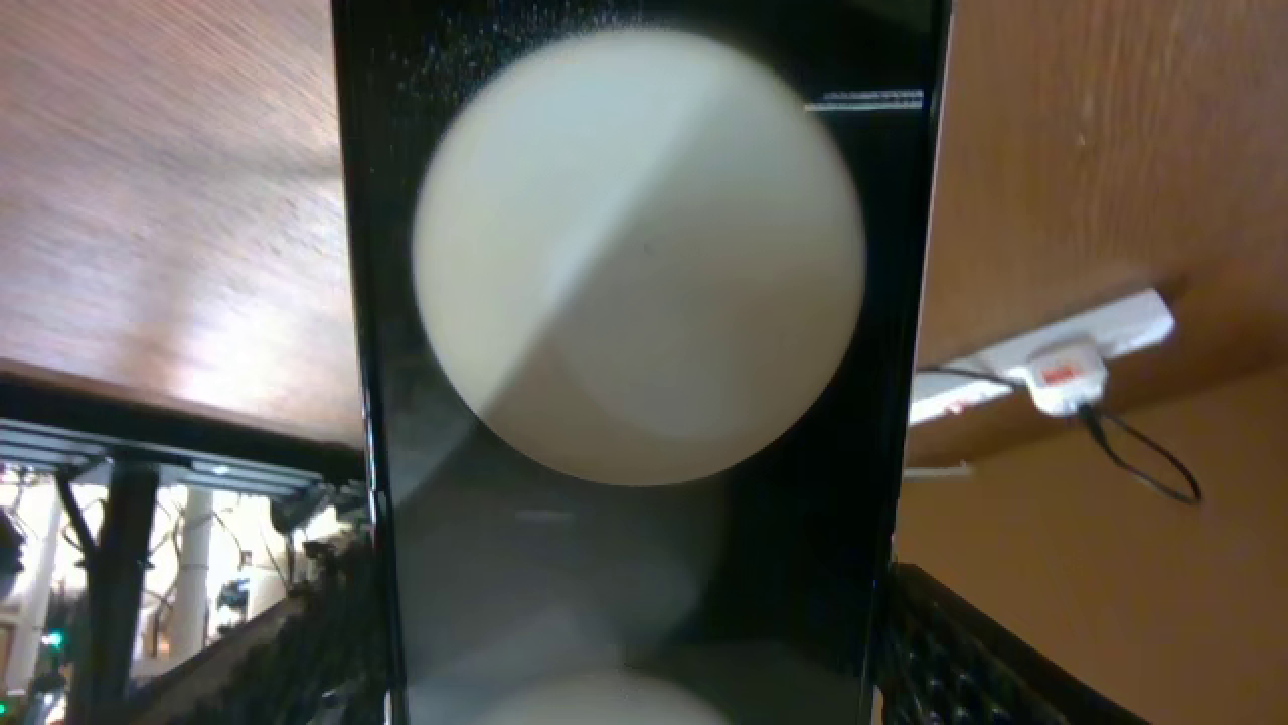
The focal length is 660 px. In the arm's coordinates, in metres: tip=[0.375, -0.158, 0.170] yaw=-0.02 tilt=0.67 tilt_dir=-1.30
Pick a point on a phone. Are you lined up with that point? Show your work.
Phone: pixel (677, 595)
Where the gripper would land if lowered vertically: (638, 595)
Error right in the picture ≈ 0.005 m
Error up in the picture ≈ 0.007 m
Picture right, in the arm's axes = (cos(yaw), sin(yaw)) = (cos(-0.02), sin(-0.02)) = (1.000, -0.020)
Picture up, in the arm's axes = (-sin(yaw), cos(yaw)) = (0.020, 1.000)
Move = error right × picture right + error up × picture up = 0.005 × (1.000, -0.020) + 0.007 × (0.020, 1.000) = (0.005, 0.007) m
New position = tip + move = (0.375, -0.158) + (0.005, 0.007) = (0.380, -0.151) m
Distance to move = √(0.005² + 0.007²) = 0.009 m
Lined up (within 0.02 m)? 0.009 < 0.02, so yes
